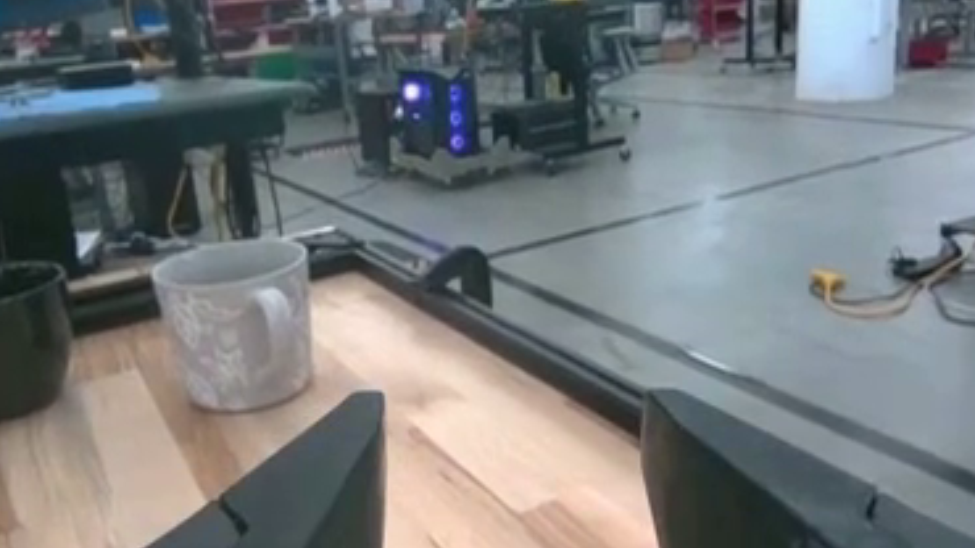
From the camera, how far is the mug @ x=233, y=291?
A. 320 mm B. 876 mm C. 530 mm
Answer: C.
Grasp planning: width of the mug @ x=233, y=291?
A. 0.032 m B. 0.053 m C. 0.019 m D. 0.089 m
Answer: D.
